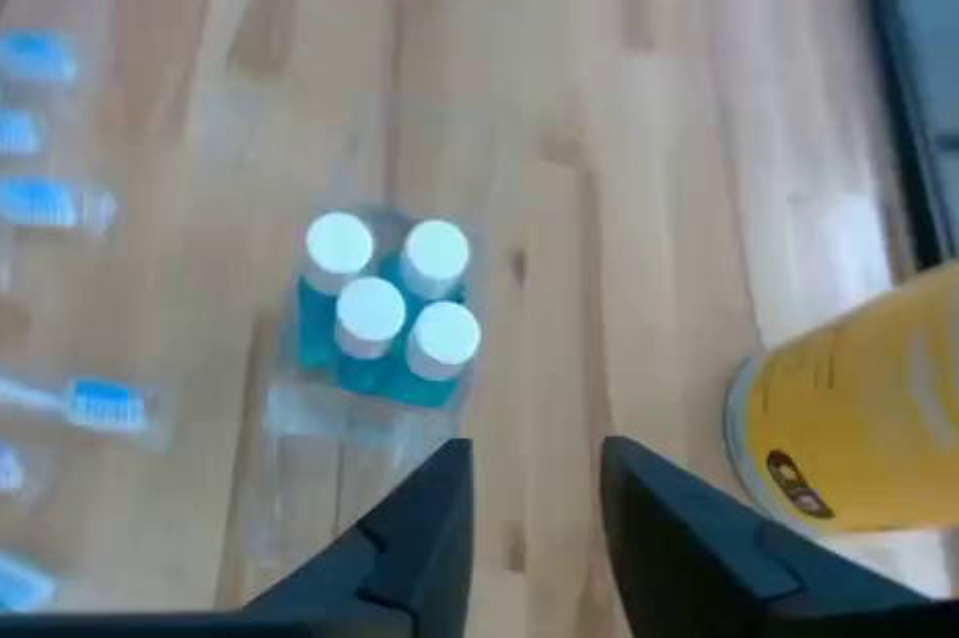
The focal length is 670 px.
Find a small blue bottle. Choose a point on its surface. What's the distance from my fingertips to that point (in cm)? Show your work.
Where the fingertips would meet: pixel (550, 473), depth ≈ 10.9 cm
Small blue bottle: pixel (441, 346), depth ≈ 23.1 cm
Ahead = object depth − fingertip depth = 23.1 − 10.9 = 12.2 cm
Right of the fingertips ≈ -2.6 cm
Down from the fingertips ≈ -2.3 cm
Distance = √(ahead² + right² + down²) = √(12.2² + (-2.6)² + (-2.3)²) = 12.7 cm
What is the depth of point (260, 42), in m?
0.35
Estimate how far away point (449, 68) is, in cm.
37.6
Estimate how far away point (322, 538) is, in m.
0.29
